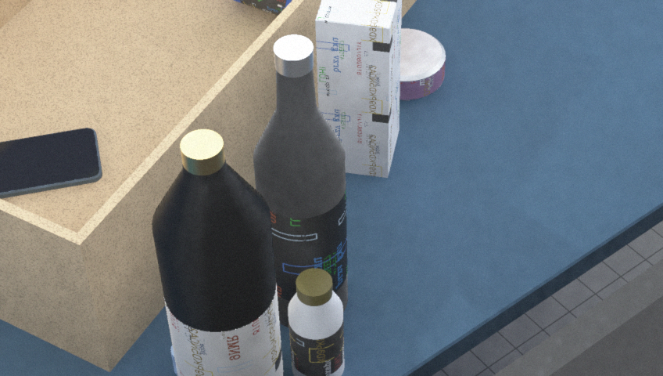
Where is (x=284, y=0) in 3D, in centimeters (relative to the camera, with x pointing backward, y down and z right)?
(-146.7, -20.7, -5.2)

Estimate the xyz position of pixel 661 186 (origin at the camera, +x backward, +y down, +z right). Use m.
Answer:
(-1.314, -0.002, 0.327)

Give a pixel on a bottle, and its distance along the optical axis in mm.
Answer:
(217, 267), 952 mm

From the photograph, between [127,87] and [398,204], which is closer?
[398,204]

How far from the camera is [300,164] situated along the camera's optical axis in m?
1.057

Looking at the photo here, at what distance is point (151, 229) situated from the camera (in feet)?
3.762

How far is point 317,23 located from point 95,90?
330mm

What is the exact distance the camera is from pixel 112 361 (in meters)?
1.169

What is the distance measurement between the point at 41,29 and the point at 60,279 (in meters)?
0.481

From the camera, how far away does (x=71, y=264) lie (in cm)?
107.7

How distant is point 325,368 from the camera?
113.8 centimetres

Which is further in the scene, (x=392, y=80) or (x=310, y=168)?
(x=392, y=80)

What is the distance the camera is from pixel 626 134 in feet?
4.481

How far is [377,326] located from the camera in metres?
1.201

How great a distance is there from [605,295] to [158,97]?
94.9 cm

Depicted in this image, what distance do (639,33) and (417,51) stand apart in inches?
10.31

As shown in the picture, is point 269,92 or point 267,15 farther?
point 267,15

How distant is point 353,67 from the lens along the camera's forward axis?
1.232 m
